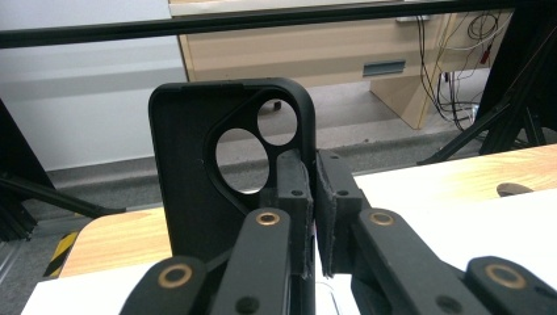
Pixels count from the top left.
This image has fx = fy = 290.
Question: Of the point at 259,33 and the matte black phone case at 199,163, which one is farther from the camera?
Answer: point at 259,33

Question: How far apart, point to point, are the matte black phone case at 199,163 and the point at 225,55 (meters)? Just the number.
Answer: 1.18

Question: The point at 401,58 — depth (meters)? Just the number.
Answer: 1.37

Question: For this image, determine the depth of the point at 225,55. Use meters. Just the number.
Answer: 1.22

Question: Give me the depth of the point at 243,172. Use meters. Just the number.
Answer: 1.42

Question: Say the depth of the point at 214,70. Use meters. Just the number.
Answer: 1.25

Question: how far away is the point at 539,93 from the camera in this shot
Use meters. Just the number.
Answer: 1.16

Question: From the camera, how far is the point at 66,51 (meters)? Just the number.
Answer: 1.07

